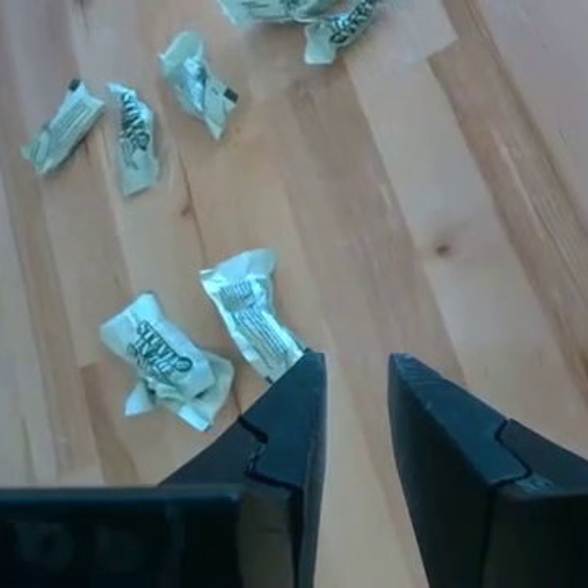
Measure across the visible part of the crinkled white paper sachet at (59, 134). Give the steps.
Physical size ≈ 4.7 cm
Edges: (35, 167), (88, 95)
Size in pixels = sqrt((88 - 35)^2 + (167 - 95)^2) = 89 px
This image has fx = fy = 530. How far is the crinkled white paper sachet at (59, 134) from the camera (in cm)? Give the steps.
Depth = focal length * physical size / size in pixels = 530 * 4.7 / 89 = 28.0 cm
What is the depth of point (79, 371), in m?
0.264
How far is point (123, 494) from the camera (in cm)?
3.5
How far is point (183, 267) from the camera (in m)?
0.244
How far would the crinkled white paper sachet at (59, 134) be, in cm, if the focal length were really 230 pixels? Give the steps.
Depth = focal length * physical size / size in pixels = 230 * 4.7 / 89 = 12.1 cm
